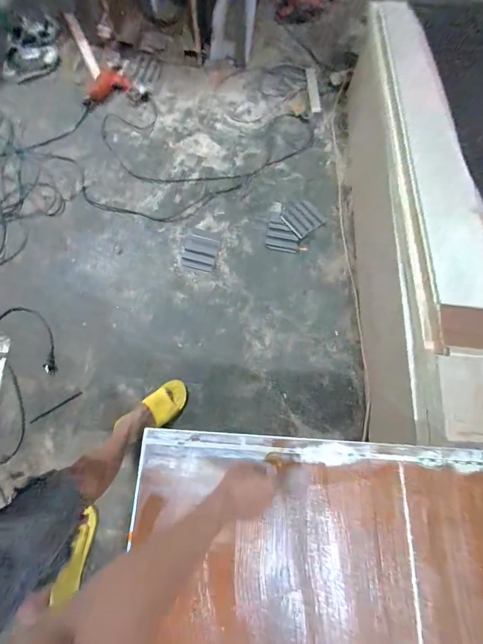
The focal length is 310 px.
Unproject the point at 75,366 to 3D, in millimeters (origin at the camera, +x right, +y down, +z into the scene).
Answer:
(-625, 169, 1162)

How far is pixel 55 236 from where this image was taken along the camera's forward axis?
128.6 centimetres

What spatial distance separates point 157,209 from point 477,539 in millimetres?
1431

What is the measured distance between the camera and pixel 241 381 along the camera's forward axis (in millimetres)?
1133

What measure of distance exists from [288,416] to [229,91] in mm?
1548

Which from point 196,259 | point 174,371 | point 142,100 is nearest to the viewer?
point 174,371

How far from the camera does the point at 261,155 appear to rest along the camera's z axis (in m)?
1.391

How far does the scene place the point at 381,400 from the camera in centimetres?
127.9

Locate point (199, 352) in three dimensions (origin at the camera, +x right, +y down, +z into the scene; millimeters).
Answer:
(-157, 115, 1162)

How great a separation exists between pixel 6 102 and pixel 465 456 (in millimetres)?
2272

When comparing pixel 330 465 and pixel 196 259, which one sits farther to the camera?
pixel 196 259

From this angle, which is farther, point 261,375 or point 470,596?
point 261,375

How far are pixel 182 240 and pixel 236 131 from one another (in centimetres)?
60.1

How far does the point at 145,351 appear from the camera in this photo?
1176 mm

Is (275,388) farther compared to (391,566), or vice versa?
(275,388)

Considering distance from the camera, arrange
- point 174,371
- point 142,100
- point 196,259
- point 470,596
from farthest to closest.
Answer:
point 142,100 > point 196,259 > point 174,371 > point 470,596

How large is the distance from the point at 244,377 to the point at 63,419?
651 millimetres

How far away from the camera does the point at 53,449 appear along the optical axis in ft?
3.408

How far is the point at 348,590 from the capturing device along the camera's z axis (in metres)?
0.598

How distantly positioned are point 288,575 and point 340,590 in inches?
4.07

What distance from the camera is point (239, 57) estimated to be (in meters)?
1.596

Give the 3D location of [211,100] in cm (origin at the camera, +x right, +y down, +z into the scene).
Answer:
(-15.2, -112.5, 156.9)

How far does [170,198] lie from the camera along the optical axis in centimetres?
134.5
